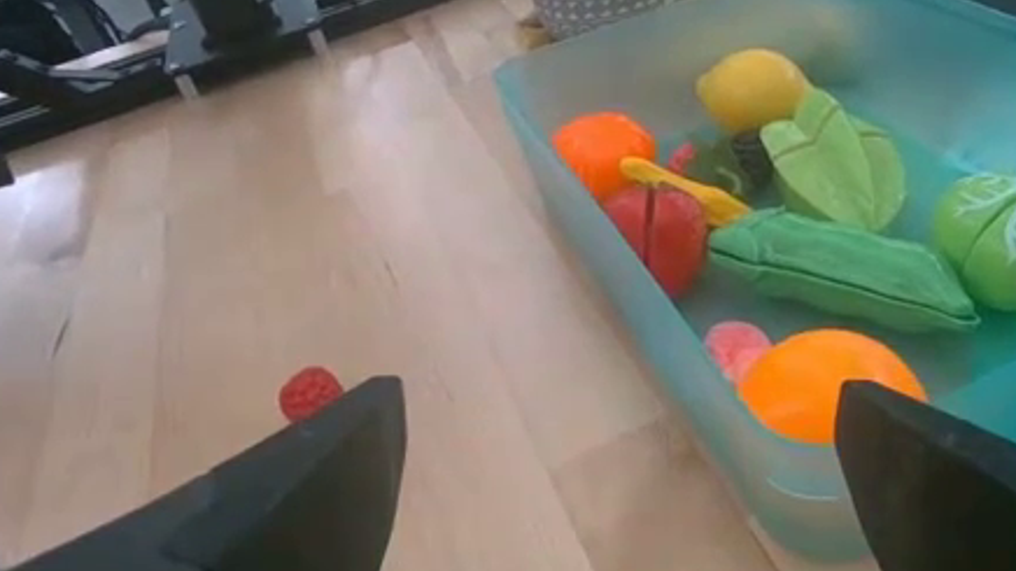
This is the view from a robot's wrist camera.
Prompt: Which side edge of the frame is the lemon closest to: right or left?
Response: right

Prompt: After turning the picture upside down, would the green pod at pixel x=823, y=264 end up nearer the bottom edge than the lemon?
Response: no

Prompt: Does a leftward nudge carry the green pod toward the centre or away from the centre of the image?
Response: toward the centre

